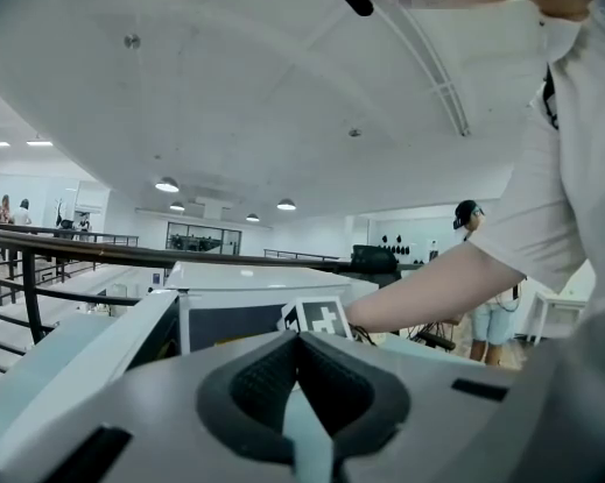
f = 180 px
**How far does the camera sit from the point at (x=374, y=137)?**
Measured from the camera, the point at (x=374, y=137) is 3.24 m away.

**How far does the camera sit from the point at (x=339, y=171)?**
Measured from the camera, the point at (x=339, y=171) is 4.59 m away.

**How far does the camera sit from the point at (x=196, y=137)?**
Measured from the camera, the point at (x=196, y=137) is 3.27 m away.

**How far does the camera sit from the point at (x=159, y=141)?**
Measured from the camera, the point at (x=159, y=141) is 3.10 m away.

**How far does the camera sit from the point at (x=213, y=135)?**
Measured from the camera, the point at (x=213, y=135) is 3.29 m away.

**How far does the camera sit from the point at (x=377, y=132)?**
Measured from the camera, the point at (x=377, y=132) is 3.05 m away.

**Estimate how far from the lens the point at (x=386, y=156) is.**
The camera sees the point at (x=386, y=156) at a depth of 3.56 m.

